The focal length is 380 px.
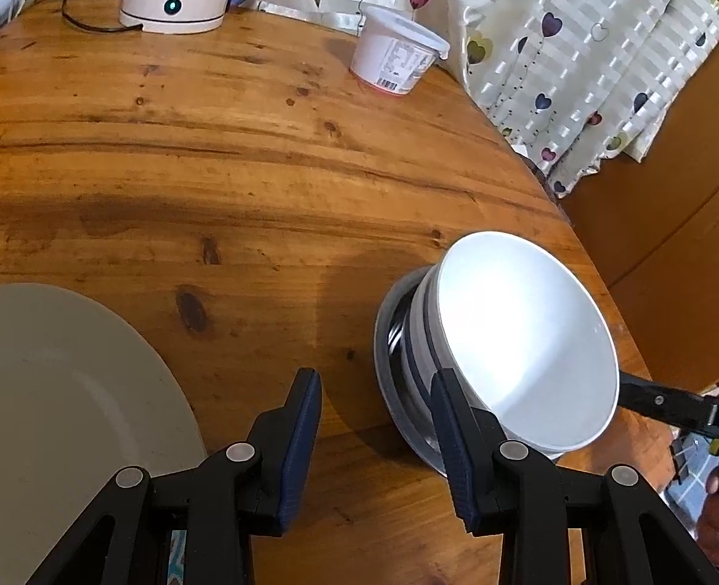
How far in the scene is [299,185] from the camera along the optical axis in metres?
0.260

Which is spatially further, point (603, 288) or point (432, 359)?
point (603, 288)

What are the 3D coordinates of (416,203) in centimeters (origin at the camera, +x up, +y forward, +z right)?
(7.5, 31.0, 4.8)

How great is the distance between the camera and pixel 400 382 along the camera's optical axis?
6.09 inches

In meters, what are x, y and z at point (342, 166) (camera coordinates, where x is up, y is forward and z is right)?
(0.102, 0.296, -0.014)

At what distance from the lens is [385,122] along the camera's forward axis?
1.235ft

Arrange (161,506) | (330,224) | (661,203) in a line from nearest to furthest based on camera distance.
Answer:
(161,506) → (330,224) → (661,203)

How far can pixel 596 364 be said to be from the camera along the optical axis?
165 mm

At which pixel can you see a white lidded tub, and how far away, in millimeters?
(397, 55), 381 millimeters

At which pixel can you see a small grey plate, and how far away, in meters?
[391,363], 0.160 meters

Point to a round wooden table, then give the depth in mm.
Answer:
(191, 166), 228 mm

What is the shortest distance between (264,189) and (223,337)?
11.3 centimetres

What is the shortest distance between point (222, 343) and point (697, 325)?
3.529ft

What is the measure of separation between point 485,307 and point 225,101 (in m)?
0.270

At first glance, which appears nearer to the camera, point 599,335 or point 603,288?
point 599,335

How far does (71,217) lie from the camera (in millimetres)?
169

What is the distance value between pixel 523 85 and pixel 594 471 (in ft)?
2.951

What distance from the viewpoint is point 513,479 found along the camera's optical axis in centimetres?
7.0

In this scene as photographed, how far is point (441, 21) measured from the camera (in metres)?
0.556

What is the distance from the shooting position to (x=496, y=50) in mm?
623
